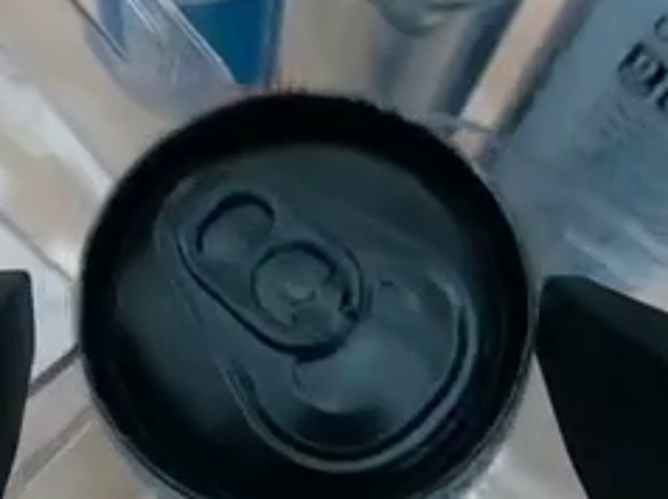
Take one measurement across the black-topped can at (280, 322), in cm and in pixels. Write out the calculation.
True size ≈ 5.5 cm
Edges: (79, 322), (531, 322)
Size in the image = 531 - 79 = 452 px
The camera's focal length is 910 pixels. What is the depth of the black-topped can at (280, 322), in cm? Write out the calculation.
Distance from the camera = focal length * true size / size in the image = 910 * 5.5 / 452 = 11.1 cm
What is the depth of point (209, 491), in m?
0.104
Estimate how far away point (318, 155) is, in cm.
12.3
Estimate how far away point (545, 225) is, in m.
0.211
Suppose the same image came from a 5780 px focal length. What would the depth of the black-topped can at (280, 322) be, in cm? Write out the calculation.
Distance from the camera = focal length * true size / size in the image = 5780 * 5.5 / 452 = 70.3 cm
